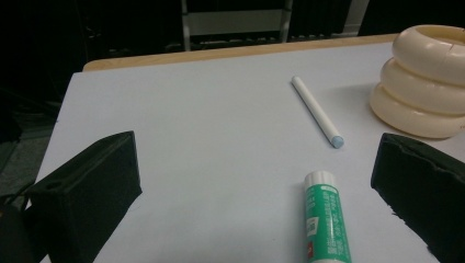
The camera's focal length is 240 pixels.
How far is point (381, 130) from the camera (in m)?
0.272
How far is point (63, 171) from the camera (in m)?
0.061
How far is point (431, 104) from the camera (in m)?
0.236
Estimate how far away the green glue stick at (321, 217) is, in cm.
15.3
